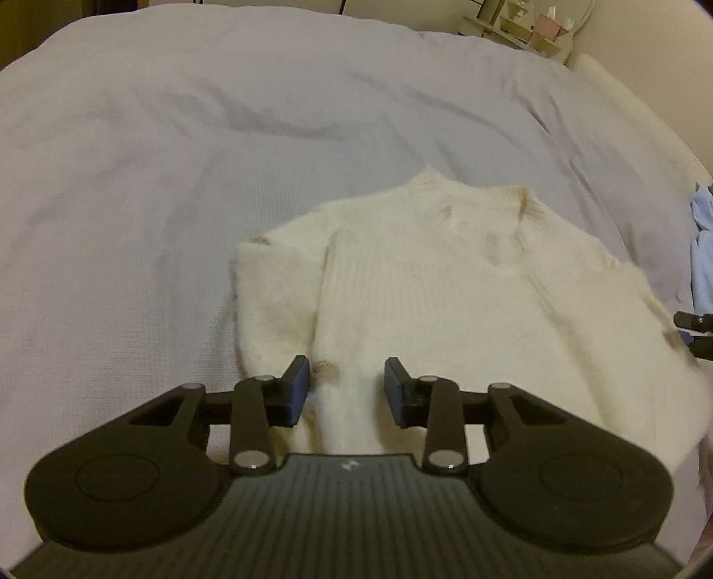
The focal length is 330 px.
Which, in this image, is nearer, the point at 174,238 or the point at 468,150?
the point at 174,238

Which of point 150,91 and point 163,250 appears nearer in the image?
point 163,250

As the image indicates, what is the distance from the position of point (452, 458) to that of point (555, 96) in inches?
36.02

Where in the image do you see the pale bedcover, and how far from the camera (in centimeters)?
(178,178), 22.9 centimeters

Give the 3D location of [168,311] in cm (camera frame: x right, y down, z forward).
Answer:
(-11.0, 1.1, 17.9)

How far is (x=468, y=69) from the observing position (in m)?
0.655

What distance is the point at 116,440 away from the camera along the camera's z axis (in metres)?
0.056

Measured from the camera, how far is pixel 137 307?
0.561ft

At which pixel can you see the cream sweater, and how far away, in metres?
[445,303], 0.193 metres

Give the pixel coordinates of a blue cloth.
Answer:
[701,249]

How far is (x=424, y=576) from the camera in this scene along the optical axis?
0.035 meters

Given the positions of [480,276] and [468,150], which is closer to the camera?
[480,276]

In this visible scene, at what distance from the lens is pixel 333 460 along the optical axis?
0.203 feet

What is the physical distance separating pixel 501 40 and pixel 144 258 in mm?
2105

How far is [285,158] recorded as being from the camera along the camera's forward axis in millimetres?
283

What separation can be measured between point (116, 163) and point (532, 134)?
65.7cm

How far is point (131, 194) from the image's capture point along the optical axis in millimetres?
206

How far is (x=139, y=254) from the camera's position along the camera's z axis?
187 millimetres

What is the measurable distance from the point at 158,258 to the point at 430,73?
1.980 ft

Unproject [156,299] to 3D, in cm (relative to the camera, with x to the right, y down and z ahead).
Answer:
(-11.9, 0.4, 17.9)
